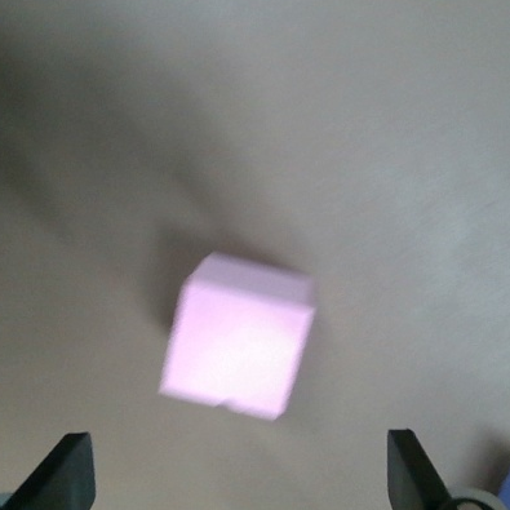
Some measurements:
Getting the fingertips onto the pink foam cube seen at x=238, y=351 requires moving 1 centimetre left, 0 centimetres up and 8 centimetres forward.
